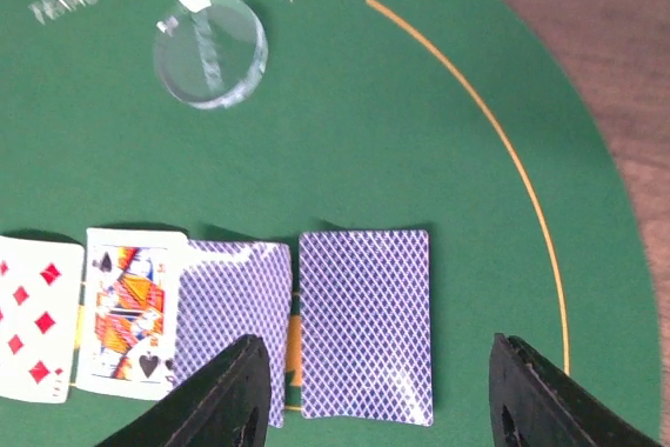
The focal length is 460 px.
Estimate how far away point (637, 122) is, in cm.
19.7
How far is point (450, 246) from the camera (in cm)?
20.8
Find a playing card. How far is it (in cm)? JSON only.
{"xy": [39, 273], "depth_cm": 24.7}
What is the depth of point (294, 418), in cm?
21.7
